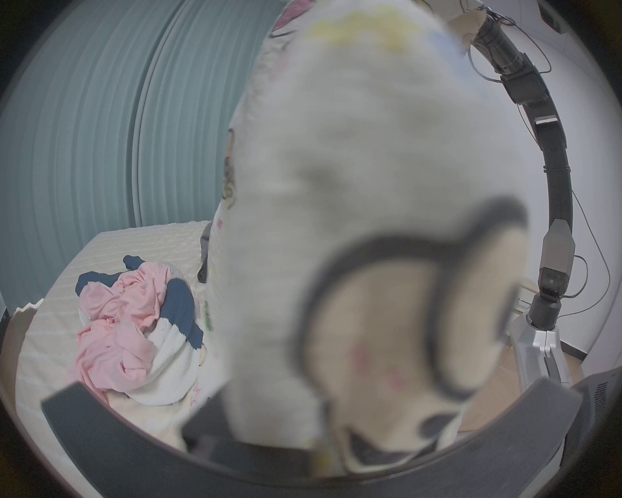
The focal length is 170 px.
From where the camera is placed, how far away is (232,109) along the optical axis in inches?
40.87

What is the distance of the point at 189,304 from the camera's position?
0.230m

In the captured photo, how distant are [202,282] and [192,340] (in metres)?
0.242

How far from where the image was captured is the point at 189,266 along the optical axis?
0.479 meters

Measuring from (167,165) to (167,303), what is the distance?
1.238 m

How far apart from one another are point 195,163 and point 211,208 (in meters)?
0.381

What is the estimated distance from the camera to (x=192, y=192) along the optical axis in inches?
42.58

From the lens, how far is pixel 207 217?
1.242m

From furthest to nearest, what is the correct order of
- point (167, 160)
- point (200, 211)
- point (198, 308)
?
1. point (200, 211)
2. point (167, 160)
3. point (198, 308)

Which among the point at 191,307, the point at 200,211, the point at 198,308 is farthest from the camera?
the point at 200,211

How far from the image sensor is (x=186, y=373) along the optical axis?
0.557 feet

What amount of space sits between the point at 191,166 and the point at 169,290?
1.240 metres

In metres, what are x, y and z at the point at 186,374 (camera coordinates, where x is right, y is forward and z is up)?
(-0.178, 0.169, -0.181)

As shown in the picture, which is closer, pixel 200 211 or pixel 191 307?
pixel 191 307

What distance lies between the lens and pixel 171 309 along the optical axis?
19.2 cm

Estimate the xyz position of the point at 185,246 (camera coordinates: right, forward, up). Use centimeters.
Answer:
(-53.1, 61.3, 1.0)

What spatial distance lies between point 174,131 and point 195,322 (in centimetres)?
133.5

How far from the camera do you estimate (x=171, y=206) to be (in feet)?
3.270

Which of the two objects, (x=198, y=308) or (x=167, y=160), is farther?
(x=167, y=160)

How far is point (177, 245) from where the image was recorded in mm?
610

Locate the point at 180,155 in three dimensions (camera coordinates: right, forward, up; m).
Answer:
(-0.935, 0.916, 0.665)

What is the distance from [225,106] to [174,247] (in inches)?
47.13
